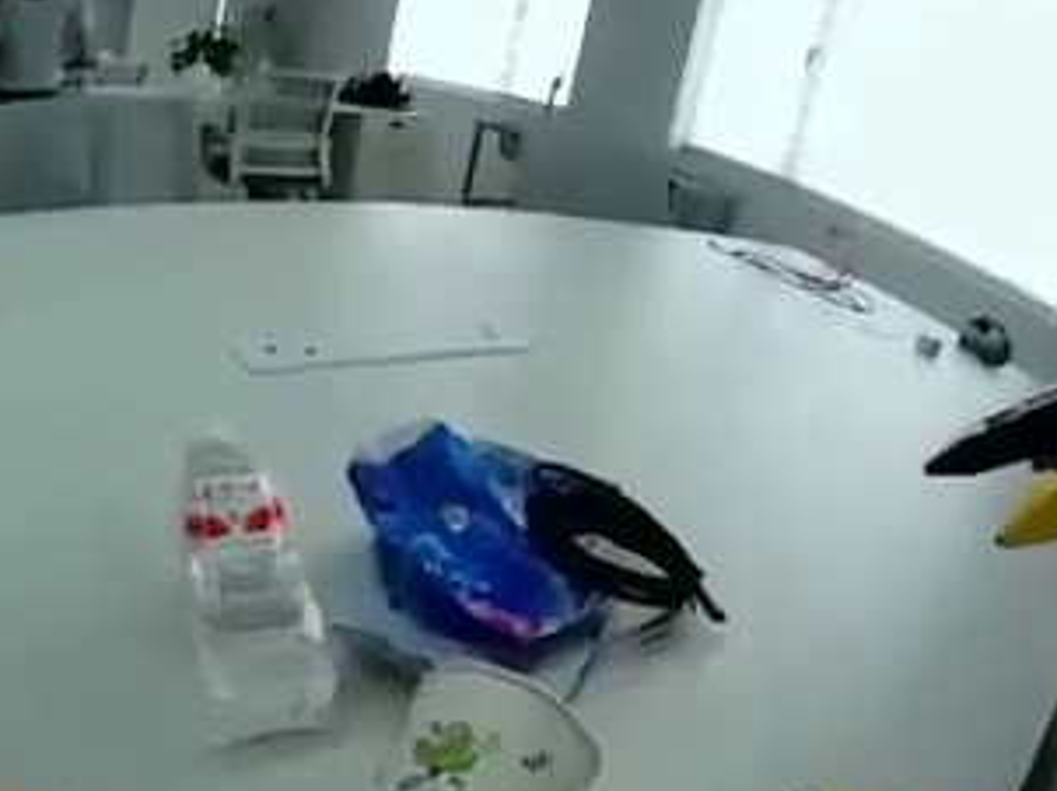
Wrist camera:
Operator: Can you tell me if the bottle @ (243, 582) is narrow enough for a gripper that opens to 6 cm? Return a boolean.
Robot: True
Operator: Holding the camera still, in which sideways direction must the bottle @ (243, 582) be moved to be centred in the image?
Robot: Right.
